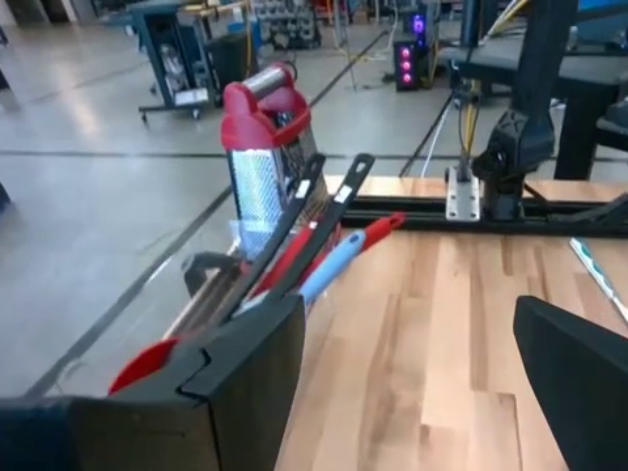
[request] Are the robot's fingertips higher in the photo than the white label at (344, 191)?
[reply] No
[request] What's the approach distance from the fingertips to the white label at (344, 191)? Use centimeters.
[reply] 36.8 cm
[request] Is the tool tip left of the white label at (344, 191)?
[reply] No
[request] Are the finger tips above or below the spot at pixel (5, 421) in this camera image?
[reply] Above
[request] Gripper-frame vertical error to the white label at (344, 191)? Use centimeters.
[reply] 5.6 cm down
